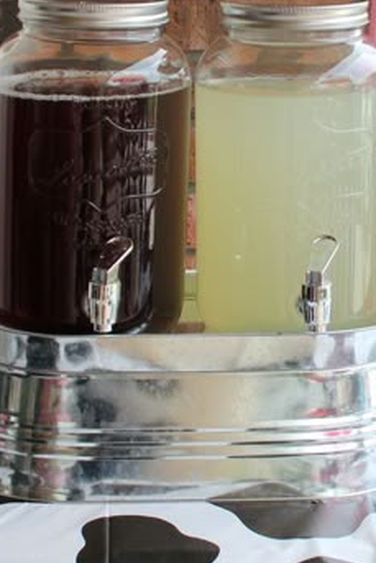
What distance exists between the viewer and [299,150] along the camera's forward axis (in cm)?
109

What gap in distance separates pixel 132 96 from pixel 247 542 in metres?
0.32

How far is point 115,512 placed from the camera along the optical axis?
3.47 feet

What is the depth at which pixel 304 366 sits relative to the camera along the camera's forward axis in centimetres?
107

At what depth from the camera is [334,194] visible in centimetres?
110

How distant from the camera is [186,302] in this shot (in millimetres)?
1269

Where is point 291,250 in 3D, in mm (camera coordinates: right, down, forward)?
(76, -23, 1105)

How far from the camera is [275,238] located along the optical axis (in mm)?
1104

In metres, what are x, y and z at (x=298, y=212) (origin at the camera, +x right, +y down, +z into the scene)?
(0.08, -0.05, 1.10)

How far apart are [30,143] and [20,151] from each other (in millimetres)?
12

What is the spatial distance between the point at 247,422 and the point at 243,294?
10cm

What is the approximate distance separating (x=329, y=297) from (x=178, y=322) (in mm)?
162

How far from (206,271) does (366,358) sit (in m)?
0.15

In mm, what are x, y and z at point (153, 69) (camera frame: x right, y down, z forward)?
(-25, -156, 1108)

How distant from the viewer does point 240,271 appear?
1122mm

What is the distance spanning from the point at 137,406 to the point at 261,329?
4.6 inches

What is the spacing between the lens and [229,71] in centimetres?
112

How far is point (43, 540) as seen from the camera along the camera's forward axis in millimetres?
1019
